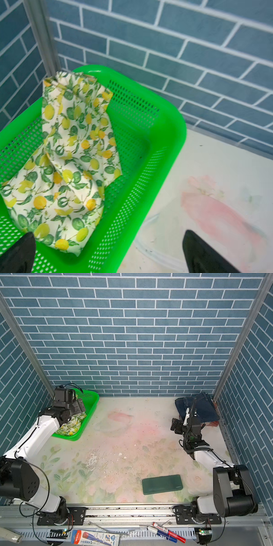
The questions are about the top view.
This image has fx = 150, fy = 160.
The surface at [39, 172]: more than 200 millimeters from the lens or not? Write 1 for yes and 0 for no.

1

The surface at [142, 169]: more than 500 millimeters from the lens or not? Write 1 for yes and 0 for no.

0

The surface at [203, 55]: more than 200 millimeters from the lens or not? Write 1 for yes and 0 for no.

1

